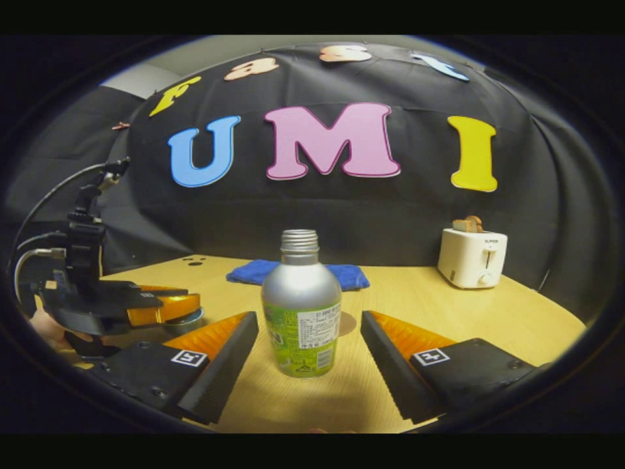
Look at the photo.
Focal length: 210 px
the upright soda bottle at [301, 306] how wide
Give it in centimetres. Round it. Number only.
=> 7
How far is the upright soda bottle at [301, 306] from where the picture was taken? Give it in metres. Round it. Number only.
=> 0.16
